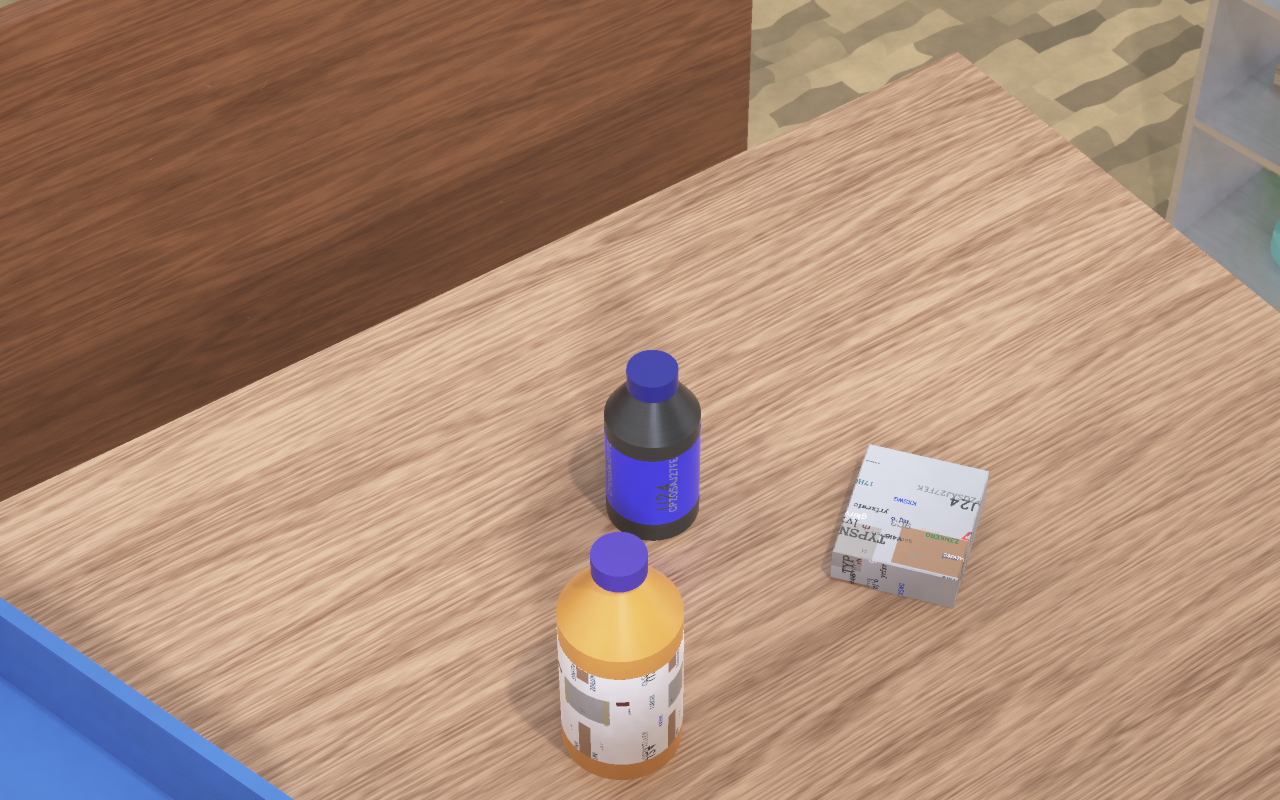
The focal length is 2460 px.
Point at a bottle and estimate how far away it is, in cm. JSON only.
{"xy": [652, 450], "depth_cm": 141.8}
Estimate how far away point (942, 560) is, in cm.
143.1
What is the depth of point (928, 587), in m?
1.434
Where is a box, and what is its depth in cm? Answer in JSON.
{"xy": [910, 525], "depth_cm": 144.9}
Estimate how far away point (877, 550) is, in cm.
143.7
